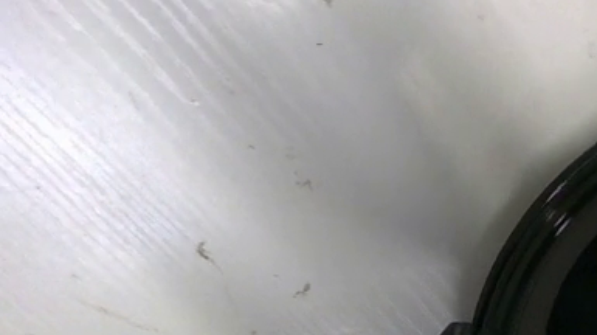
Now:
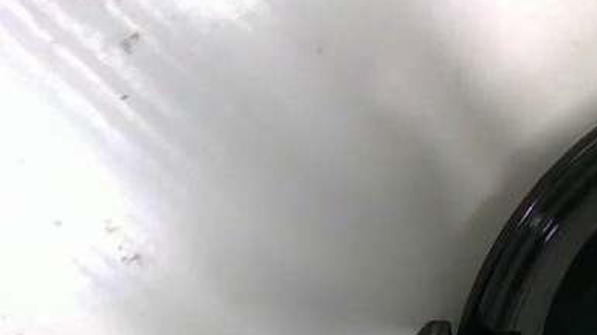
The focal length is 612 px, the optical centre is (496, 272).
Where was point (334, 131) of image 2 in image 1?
[483, 87]
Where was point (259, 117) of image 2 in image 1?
[424, 69]
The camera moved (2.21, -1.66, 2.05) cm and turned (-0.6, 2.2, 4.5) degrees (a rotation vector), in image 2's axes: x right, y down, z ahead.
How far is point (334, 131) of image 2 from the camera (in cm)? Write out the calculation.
Same point in image 1: (483, 87)
Lens distortion: small
Without the rotation = (483, 87) rotated by (0.6, -2.2, -4.5) degrees = (445, 82)
Parallax in x = 445 - 334 = 111 px
Pixels from centre = 445 - 496 = -51 px
Depth = (focal length × move right - pixels from centre × move ahead) / parallax = (612 × 2.21 - (-51) × 2.05) / 111 = (1352.52 - (-104.55)) / 111 = 1457.07 / 111 = 13.1 cm
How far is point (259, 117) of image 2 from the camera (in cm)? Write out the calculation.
Same point in image 1: (424, 69)
Lens distortion: small
Without the rotation = (424, 69) rotated by (0.6, -2.2, -4.5) degrees = (384, 68)
Parallax in x = 384 - 259 = 125 px
Pixels from centre = 384 - 496 = -112 px
Depth = (focal length × move right - pixels from centre × move ahead) / parallax = (612 × 2.21 - (-112) × 2.05) / 125 = (1352.52 - (-229.6)) / 125 = 1582.12 / 125 = 12.7 cm
